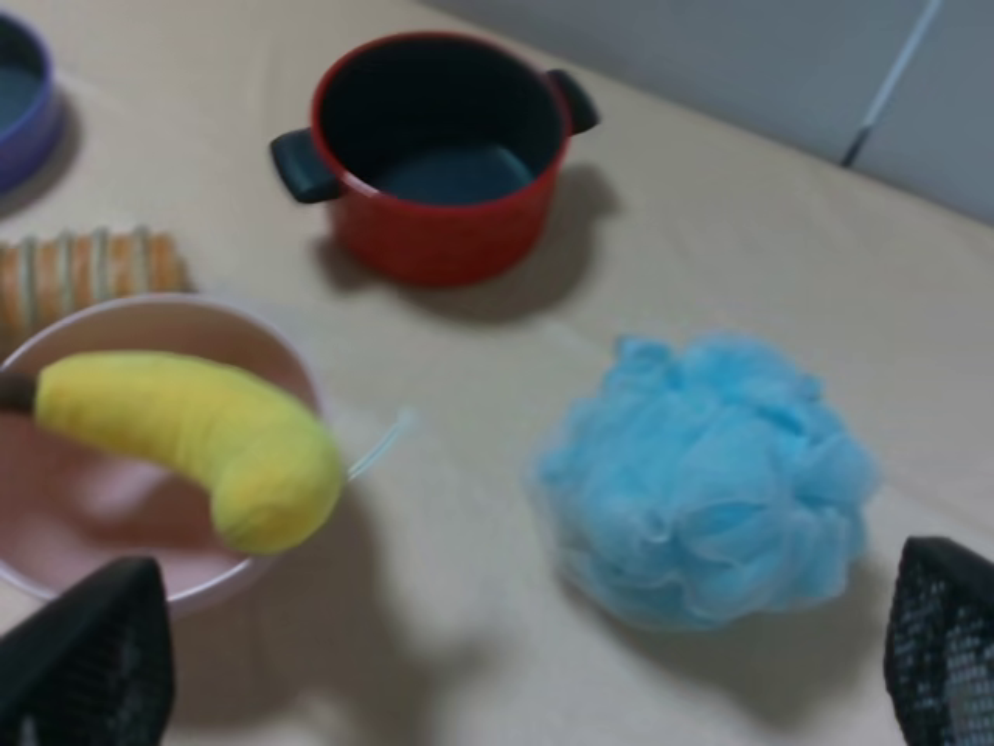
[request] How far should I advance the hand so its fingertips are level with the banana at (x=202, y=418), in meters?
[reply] About 0.253 m
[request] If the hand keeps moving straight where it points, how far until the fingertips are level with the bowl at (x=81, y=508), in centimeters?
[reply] About 29.5 cm
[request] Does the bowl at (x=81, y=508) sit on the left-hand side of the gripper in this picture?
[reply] Yes
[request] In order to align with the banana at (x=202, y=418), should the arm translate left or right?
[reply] Left
